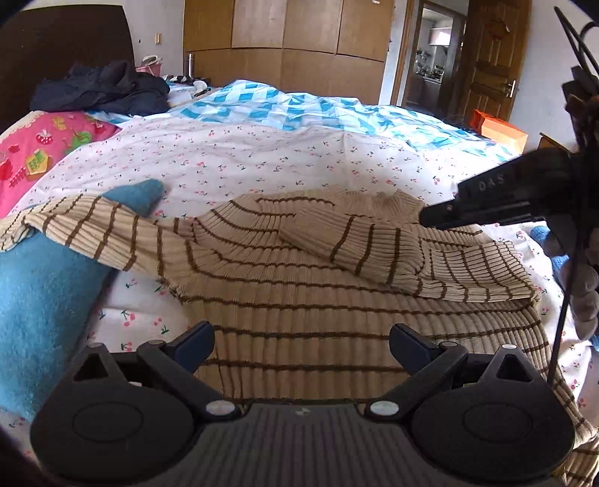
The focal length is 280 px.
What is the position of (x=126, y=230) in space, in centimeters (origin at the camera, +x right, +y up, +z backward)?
(-15.8, 2.7, -21.5)

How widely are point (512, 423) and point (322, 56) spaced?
7.933 feet

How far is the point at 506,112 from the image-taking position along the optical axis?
1.761 m

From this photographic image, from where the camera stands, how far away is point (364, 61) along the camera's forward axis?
181.3 centimetres

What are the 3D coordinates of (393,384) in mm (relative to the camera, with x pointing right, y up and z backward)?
(69, -94, -188)

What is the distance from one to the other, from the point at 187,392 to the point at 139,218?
217mm

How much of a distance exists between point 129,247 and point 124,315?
0.193 feet

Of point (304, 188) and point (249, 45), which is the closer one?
point (304, 188)

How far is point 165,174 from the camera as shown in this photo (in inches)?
15.58

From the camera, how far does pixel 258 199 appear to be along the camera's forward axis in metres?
0.338

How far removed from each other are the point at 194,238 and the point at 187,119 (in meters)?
0.514

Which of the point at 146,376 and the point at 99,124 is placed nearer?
the point at 146,376

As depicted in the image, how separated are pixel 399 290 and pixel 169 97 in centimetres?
113.6

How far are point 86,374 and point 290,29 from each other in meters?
2.418

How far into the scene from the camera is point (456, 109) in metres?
2.543

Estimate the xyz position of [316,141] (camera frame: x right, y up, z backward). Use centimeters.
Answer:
(3.0, 22.9, -50.9)

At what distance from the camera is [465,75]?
220.7cm

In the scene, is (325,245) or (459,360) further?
(325,245)

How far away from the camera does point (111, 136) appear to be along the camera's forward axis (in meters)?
0.565

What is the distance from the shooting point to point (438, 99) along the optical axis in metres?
3.444

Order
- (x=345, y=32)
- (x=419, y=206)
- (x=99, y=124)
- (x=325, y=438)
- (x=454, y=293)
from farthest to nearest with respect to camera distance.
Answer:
(x=345, y=32) → (x=99, y=124) → (x=419, y=206) → (x=454, y=293) → (x=325, y=438)

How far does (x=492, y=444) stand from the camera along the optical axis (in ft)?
0.128

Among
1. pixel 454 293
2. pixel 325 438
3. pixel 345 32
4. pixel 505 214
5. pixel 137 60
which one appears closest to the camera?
pixel 325 438
